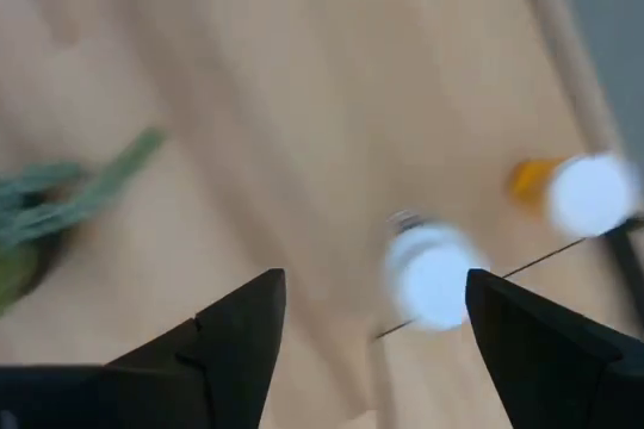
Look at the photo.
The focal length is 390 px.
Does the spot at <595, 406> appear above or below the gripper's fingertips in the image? below
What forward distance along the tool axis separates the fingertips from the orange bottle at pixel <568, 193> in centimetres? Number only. 11.0
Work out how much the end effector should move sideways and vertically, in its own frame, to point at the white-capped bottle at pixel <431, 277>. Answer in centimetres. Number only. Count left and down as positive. -3.2, 4.0
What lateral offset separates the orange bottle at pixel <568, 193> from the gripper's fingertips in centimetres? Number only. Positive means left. -11.4
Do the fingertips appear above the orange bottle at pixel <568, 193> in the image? no
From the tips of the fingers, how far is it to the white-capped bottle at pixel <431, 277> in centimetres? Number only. 9.1
